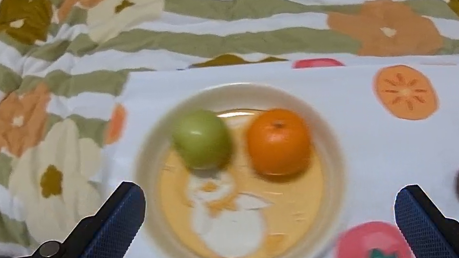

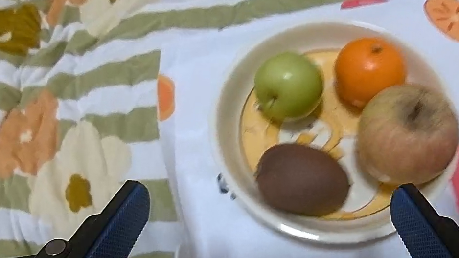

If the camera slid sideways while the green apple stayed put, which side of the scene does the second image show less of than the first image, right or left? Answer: Right
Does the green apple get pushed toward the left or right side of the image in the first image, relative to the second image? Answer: Left
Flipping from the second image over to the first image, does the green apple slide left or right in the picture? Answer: Left
